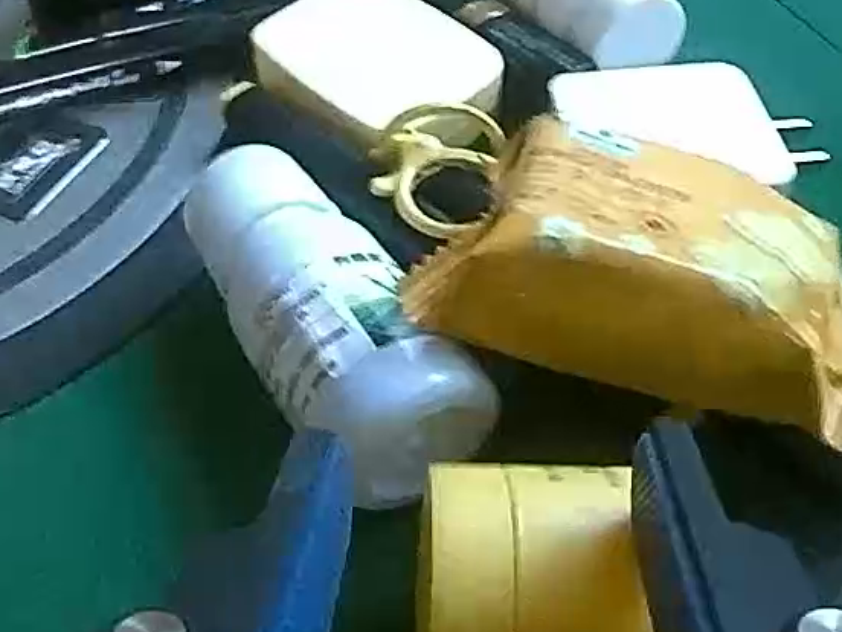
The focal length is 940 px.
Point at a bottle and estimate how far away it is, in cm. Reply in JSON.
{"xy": [310, 286], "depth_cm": 16.4}
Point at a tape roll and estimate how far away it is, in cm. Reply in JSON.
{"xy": [531, 597], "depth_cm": 11.8}
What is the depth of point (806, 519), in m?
0.163
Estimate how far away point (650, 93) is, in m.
0.218
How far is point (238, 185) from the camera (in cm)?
19.1
